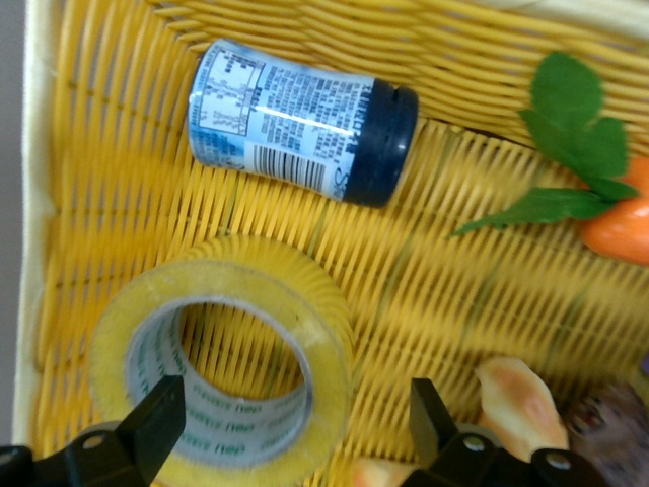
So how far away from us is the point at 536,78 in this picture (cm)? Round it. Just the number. 13
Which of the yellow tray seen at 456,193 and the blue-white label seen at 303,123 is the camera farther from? yellow tray
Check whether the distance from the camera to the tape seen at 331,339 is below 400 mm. Yes.
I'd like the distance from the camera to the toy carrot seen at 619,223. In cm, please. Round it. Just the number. 15
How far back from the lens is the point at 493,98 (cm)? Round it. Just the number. 15
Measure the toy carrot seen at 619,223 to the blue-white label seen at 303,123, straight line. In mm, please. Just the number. 125
